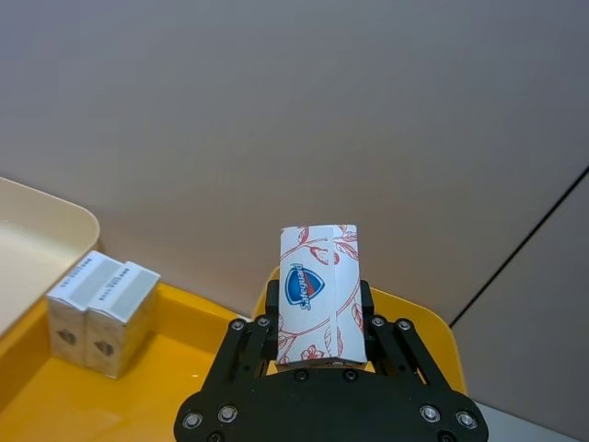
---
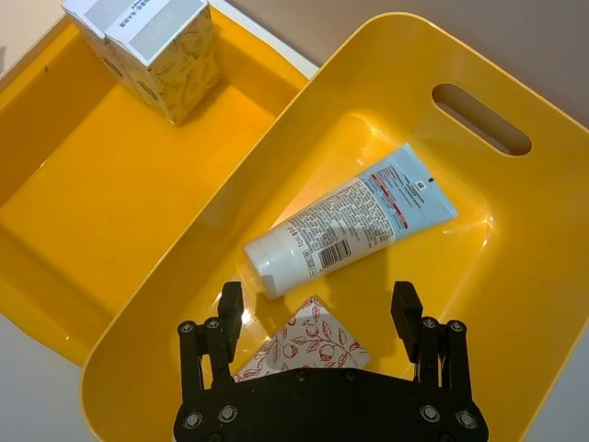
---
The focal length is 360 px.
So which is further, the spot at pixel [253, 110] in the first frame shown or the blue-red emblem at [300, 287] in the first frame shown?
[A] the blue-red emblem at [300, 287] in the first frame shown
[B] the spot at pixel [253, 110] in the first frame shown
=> B
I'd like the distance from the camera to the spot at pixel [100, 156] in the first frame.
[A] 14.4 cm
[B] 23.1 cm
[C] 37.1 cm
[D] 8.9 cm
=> C
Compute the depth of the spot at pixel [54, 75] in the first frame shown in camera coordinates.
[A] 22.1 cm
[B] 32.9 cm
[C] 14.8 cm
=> B
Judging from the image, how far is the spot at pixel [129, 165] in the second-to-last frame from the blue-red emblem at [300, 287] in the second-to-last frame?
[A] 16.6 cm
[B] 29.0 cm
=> B
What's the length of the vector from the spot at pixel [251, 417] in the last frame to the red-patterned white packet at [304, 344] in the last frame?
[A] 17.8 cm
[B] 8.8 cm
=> A
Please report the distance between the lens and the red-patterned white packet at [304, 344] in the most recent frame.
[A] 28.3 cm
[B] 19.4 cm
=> A
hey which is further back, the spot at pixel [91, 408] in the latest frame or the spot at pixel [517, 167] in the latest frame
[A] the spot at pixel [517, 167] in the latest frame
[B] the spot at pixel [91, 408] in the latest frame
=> A
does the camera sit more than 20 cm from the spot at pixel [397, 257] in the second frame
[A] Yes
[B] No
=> A
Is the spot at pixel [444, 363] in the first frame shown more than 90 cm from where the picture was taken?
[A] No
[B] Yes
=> A
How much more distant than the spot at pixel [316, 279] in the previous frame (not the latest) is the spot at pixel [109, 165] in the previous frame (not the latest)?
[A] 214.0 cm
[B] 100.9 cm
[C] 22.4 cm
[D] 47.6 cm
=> C
